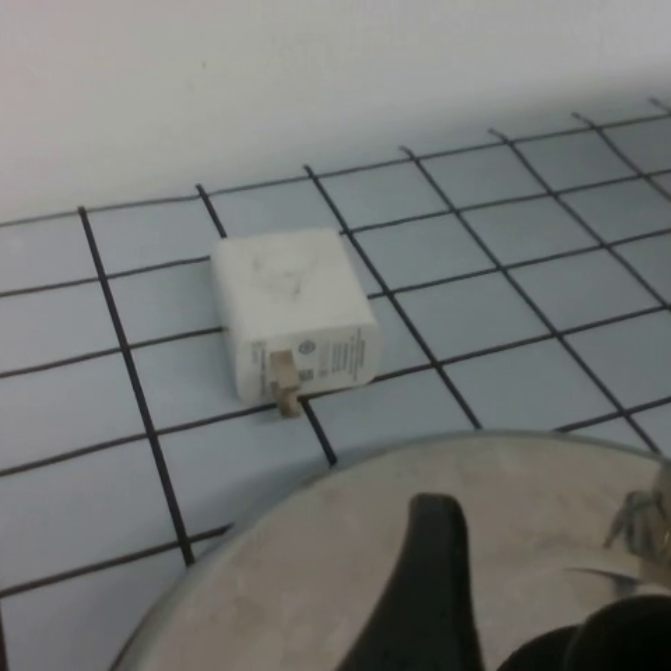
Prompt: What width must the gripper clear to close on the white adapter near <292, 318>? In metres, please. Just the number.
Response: 0.046

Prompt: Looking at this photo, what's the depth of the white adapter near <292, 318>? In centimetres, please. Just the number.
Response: 26.0

